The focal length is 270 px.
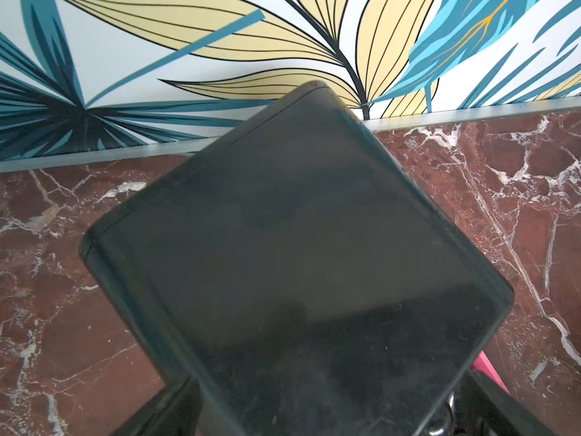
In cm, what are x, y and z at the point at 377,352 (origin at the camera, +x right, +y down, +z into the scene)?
(4.7, 6.8, 14.1)

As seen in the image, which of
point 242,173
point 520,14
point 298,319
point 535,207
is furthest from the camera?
point 535,207

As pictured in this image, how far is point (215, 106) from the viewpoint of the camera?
0.368 meters

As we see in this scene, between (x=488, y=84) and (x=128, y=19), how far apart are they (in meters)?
0.470

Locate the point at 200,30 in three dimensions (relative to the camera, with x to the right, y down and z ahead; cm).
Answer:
(-8.3, -16.7, 28.3)

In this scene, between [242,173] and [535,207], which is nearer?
[242,173]

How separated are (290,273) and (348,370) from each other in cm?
5.7

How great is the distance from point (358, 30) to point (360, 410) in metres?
0.330

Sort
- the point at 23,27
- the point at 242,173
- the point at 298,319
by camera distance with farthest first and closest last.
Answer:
1. the point at 23,27
2. the point at 242,173
3. the point at 298,319

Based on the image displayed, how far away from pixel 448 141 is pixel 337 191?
0.329 meters

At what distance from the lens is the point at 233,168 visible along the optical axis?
174 mm

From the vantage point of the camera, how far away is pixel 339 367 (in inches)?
5.48

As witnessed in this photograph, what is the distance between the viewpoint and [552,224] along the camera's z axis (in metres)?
0.357

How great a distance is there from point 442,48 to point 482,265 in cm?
29.8

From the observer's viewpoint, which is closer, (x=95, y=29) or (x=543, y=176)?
(x=95, y=29)

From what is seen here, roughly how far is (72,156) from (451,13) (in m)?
0.488

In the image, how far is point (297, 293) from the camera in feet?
0.495

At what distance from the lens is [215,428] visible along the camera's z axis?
0.445 feet

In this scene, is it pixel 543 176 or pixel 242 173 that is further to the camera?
pixel 543 176

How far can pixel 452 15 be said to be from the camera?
294 mm

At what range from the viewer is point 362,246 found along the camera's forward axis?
15.9 centimetres

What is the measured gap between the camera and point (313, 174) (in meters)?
0.173

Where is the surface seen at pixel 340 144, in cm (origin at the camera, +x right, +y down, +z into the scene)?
(3.4, -4.5, 18.0)
